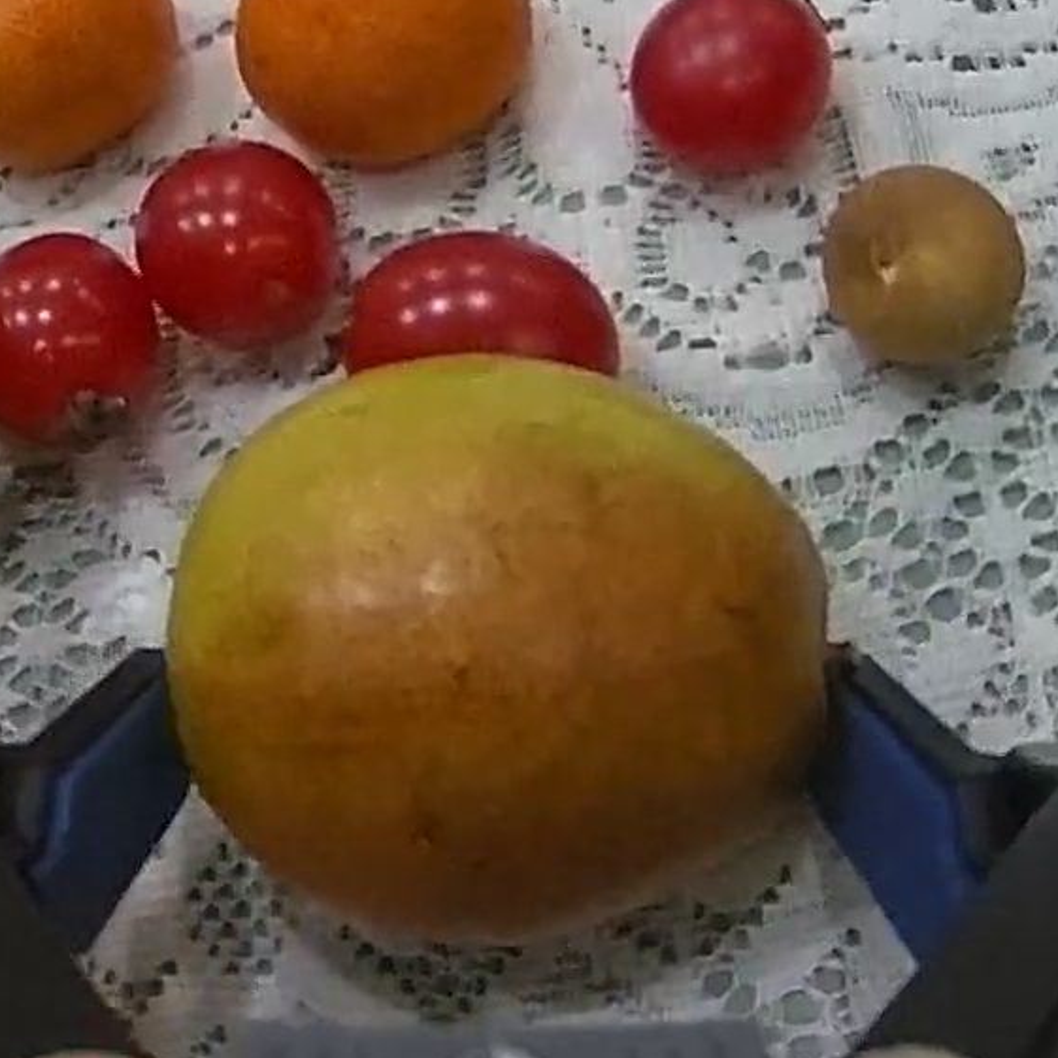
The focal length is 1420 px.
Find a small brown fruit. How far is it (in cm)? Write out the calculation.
Pixel: (925, 255)
Endpoints: (925, 165), (925, 366)
Span in pixels = 366 - 165 = 201 px
True span ~ 2.6 cm
Distance = focal length * true span / span in pixels = 1420 * 2.6 / 201 = 18.4 cm
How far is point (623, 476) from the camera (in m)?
0.128
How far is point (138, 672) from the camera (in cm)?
13.0
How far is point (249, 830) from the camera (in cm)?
12.4
